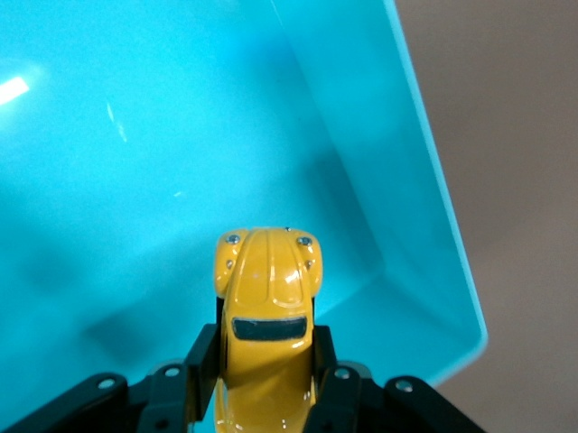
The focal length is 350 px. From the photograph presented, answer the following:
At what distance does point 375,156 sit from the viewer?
21.2cm

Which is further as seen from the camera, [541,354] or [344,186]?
[541,354]

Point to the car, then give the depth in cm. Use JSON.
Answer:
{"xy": [266, 308], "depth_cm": 14.2}

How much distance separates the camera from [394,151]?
7.52 inches

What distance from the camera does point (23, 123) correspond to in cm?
19.4

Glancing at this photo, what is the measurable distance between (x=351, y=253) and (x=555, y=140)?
224mm

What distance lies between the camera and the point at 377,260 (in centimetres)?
30.1

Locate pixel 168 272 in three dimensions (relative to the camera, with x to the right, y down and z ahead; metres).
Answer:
(-0.087, 0.039, 0.248)

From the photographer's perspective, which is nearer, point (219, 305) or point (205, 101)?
point (219, 305)

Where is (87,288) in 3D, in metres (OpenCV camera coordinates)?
(-0.137, 0.047, 0.233)

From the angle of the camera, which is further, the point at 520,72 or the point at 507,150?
the point at 507,150

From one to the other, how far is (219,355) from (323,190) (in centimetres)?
15.0

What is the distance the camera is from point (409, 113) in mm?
162

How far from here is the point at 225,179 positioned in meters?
0.239

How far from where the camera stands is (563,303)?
411 mm

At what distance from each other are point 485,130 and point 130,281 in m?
0.305

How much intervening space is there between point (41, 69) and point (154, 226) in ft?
0.355

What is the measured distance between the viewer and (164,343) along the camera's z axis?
26.5cm
